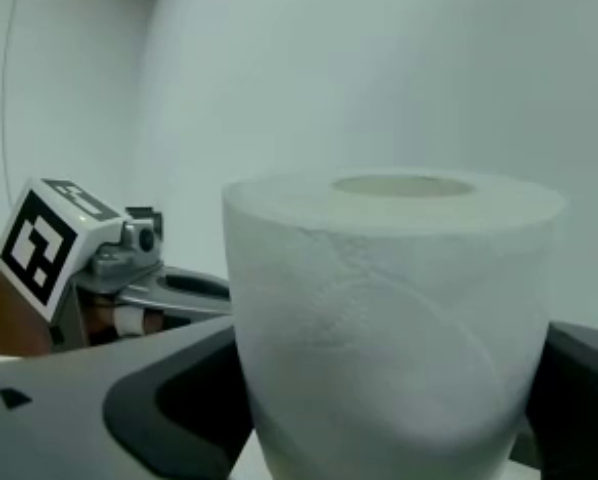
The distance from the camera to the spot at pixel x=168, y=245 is 100.9 centimetres.
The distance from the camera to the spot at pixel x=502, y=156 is 18.7 centimetres.
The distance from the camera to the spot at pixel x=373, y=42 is 27.5 centimetres.
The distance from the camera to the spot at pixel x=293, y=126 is 39.9 centimetres.
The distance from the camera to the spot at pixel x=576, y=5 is 11.6 centimetres.
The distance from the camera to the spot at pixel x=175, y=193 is 91.3 centimetres.
